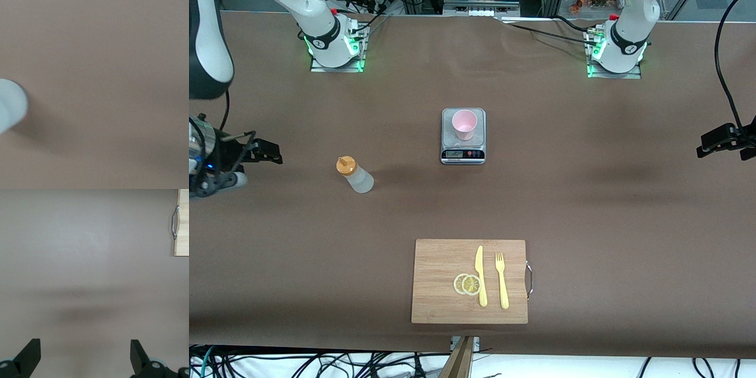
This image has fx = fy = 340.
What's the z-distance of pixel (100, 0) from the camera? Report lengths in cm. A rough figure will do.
approx. 44 cm
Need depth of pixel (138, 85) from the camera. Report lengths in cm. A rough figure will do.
approx. 46 cm
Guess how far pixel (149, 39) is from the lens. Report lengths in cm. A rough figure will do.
approx. 45 cm
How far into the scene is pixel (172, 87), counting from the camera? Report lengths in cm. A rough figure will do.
approx. 46 cm
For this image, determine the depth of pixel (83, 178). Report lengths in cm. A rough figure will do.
approx. 51 cm
